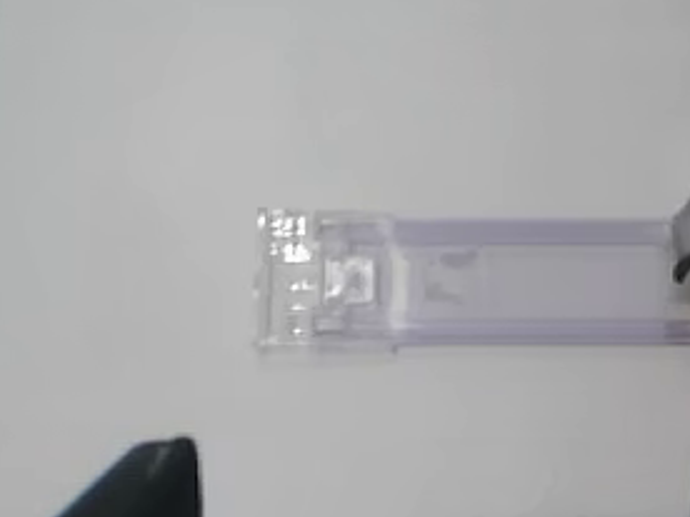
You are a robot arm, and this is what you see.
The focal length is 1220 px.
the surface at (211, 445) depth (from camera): 0.312 m.
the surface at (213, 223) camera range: 0.333 m.
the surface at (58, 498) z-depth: 0.310 m.
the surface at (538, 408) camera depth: 0.309 m.
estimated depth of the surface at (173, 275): 0.328 m.
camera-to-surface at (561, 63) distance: 0.342 m.
